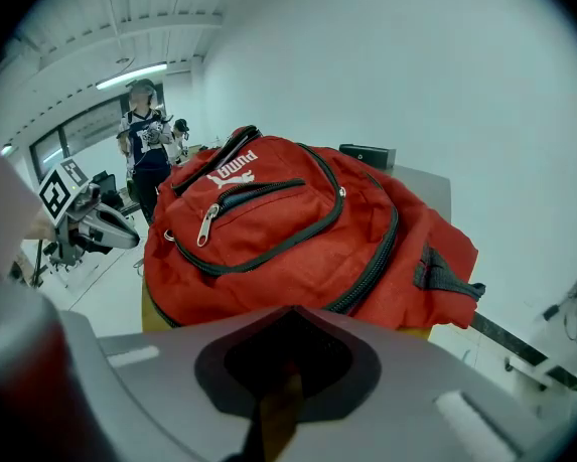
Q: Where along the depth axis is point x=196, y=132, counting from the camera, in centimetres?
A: About 284.9 centimetres
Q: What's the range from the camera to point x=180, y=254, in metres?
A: About 0.162 metres
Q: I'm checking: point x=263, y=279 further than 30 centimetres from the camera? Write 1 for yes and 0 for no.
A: 0
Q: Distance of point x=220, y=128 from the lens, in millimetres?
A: About 2244 millimetres
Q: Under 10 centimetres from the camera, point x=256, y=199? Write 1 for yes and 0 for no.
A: 0
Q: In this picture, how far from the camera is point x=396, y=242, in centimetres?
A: About 12.0 centimetres
